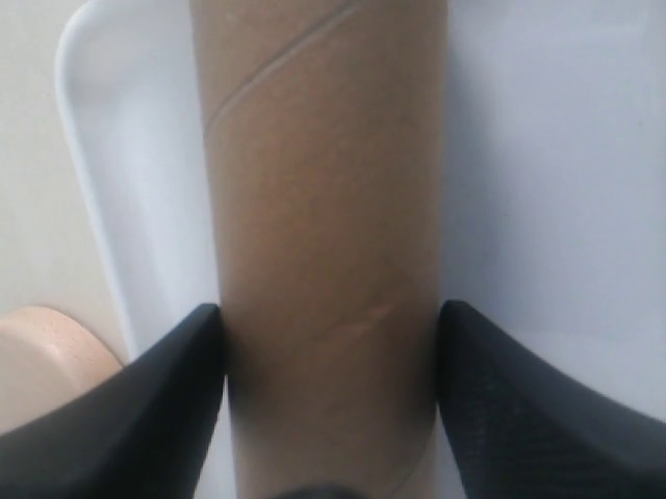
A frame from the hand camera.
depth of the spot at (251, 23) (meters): 0.087
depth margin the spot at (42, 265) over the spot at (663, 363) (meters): 0.104
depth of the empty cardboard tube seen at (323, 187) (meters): 0.092
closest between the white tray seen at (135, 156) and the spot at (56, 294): white tray seen at (135, 156)
